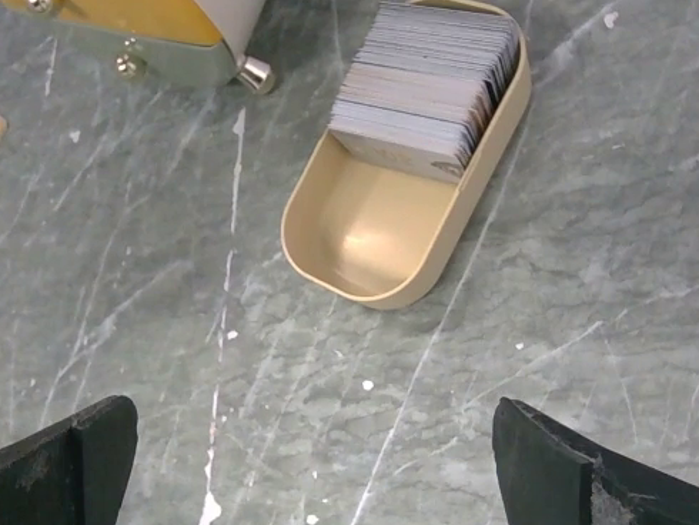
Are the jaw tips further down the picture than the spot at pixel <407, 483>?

No.

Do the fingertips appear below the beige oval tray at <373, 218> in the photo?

Yes.

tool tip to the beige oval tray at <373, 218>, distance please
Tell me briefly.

Estimated at 11.1 inches.

